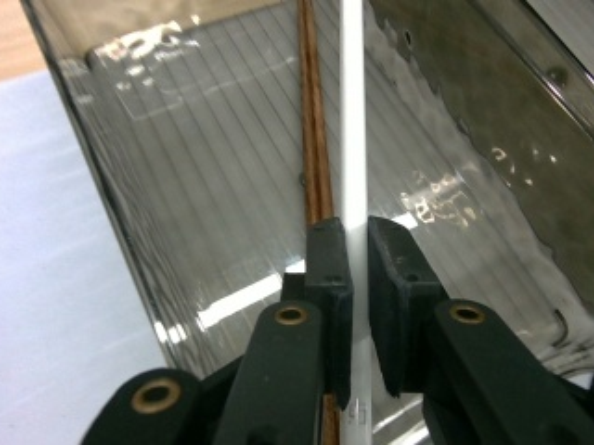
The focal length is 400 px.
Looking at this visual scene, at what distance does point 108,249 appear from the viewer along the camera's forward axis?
0.625 feet

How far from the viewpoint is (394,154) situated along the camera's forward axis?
213 mm

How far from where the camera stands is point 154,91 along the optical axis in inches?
8.79

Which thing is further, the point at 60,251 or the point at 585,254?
the point at 60,251

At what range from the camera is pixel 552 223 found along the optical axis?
0.580 ft

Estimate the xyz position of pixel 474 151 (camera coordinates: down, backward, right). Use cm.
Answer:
(-3.7, -20.3, 9.2)

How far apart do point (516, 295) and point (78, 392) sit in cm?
19.7

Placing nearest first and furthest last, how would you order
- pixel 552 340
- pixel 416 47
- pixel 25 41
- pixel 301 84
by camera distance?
pixel 552 340 → pixel 416 47 → pixel 301 84 → pixel 25 41

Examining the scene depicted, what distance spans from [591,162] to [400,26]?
0.403 ft

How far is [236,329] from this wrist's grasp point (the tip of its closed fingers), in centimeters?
8.7

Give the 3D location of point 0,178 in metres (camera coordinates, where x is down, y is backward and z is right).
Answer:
(-0.021, -0.202, -0.143)

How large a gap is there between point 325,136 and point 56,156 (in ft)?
0.448

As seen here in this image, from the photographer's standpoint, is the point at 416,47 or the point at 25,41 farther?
the point at 25,41

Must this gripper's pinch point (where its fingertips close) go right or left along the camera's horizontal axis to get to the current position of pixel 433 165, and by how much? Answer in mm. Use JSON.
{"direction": "right", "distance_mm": 56}

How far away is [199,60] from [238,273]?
0.128 metres

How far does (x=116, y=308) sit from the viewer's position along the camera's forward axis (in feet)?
0.592

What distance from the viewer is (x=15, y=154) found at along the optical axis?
207 mm

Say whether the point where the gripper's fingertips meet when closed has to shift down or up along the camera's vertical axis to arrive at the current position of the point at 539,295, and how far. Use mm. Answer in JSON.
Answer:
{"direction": "down", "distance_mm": 28}

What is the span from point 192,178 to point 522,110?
15.4 cm

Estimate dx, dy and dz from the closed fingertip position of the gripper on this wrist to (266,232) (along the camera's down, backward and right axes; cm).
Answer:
(-0.3, -8.2, -3.1)

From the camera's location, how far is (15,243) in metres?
0.190

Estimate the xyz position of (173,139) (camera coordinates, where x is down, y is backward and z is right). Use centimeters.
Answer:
(-4.3, -21.3, -6.4)

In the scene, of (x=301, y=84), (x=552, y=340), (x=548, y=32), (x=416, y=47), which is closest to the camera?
(x=548, y=32)

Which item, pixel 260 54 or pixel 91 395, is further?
pixel 260 54

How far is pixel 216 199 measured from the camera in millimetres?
201

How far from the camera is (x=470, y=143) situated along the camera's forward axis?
7.95 inches

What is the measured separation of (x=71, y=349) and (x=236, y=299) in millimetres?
71
